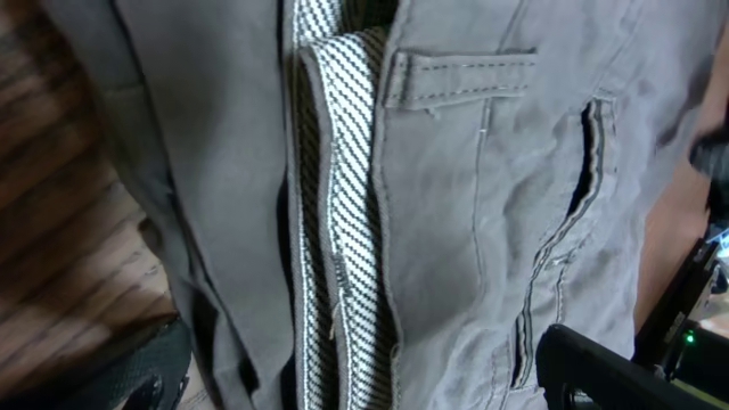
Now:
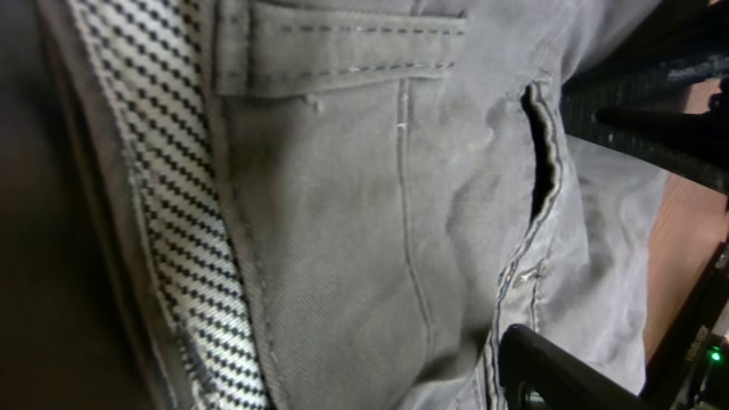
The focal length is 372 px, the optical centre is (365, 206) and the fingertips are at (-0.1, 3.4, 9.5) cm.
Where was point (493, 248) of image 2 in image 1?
[537, 232]
